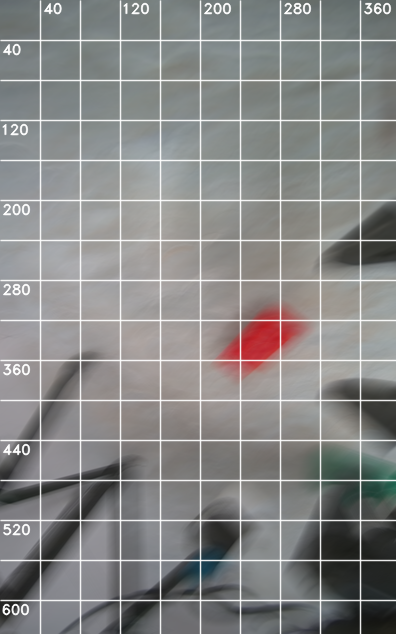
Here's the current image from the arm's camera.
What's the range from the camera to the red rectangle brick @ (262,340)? 196mm.
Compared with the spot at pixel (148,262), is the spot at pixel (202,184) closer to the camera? Yes.
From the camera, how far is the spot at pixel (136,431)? 335mm.
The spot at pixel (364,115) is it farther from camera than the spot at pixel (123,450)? No.
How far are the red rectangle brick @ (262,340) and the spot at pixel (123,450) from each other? 310mm.
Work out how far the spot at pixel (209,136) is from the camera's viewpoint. 170mm.
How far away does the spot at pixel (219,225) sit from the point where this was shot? 191mm.
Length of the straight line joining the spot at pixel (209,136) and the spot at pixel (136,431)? 361mm.
